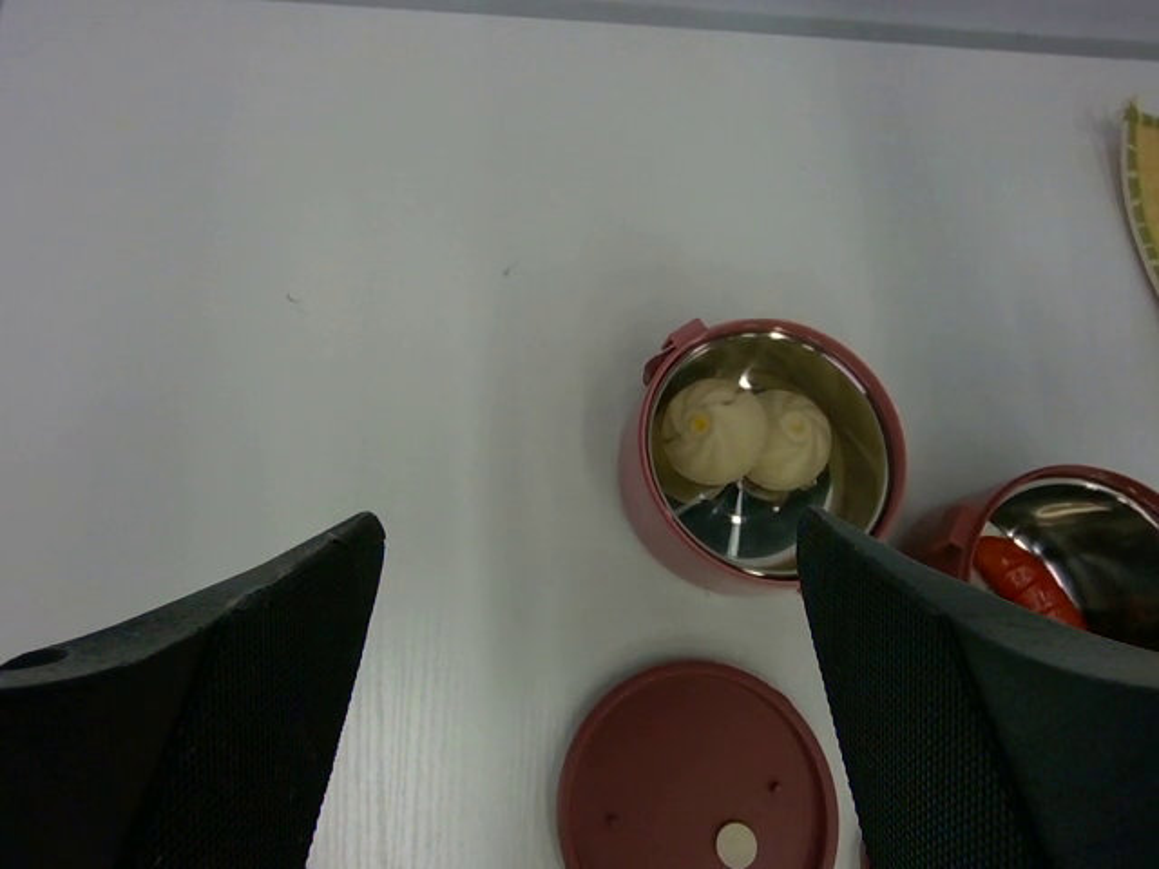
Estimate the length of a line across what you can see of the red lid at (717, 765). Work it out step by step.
Actual span ≈ 13.9 cm
Edge pixels: (565, 765), (826, 765)
Span in pixels = 826 − 565 = 261 px
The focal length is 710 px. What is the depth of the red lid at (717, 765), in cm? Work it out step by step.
Depth = focal length × actual span / span in pixels = 710 × 13.9 / 261 = 37.8 cm
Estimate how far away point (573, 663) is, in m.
0.385
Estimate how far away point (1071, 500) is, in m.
0.366
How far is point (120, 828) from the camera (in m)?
0.069
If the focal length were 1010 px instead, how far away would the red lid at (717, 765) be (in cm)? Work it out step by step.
Depth = focal length × actual span / span in pixels = 1010 × 13.9 / 261 = 53.8 cm
